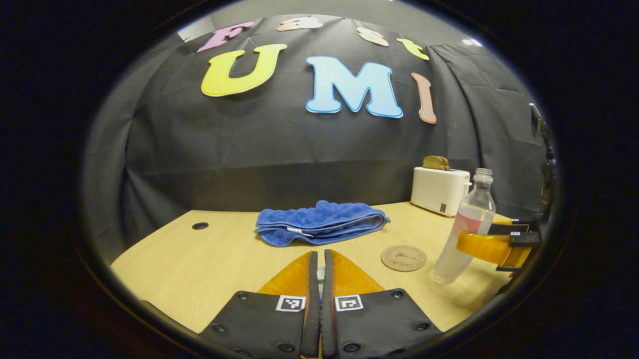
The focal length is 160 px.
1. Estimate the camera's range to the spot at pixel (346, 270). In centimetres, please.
10.2
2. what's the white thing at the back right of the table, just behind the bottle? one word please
toaster
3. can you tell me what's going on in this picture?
a gripper with orange fingers is facing a wooden table with a folded blue towel, a coaster, a clear bottle and a white toaster, with colourful letters on a black curtain behind.
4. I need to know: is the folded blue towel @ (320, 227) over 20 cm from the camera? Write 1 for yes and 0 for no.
1
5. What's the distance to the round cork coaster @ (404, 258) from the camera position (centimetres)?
25.0
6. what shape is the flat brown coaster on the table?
the coaster is round.
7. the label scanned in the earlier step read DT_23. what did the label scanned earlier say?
the label read DT_23.
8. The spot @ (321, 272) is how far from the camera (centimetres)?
10.3
